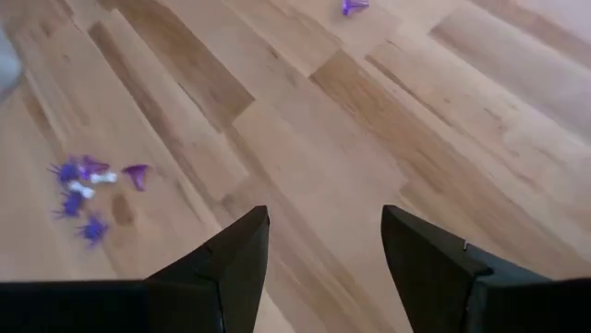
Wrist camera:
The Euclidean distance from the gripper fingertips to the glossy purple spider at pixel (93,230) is 247 mm.
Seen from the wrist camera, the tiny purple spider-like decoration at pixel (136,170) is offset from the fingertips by 159 mm left.
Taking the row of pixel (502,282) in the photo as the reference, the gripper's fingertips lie above it.
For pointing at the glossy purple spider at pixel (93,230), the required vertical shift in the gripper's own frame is down.
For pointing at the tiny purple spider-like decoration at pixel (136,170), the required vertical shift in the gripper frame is down.
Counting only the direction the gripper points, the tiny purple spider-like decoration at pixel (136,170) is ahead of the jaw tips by 152 mm.
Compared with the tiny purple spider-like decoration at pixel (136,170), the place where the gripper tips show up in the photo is lower.
